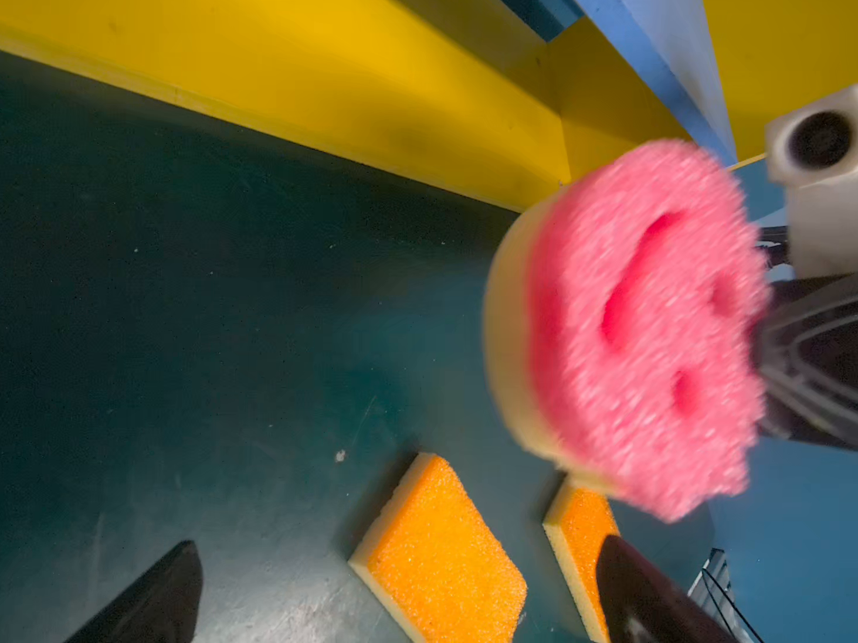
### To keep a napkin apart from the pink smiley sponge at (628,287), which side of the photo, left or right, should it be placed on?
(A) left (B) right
(A) left

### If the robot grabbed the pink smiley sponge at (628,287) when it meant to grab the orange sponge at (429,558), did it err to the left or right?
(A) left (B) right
(B) right

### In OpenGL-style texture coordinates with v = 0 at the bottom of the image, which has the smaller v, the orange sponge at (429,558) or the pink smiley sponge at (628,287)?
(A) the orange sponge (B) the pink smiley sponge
(A) the orange sponge

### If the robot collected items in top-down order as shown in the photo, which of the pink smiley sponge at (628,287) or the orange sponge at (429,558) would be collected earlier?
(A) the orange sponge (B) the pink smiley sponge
(B) the pink smiley sponge

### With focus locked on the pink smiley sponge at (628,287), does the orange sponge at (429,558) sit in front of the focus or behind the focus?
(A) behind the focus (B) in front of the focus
(A) behind the focus

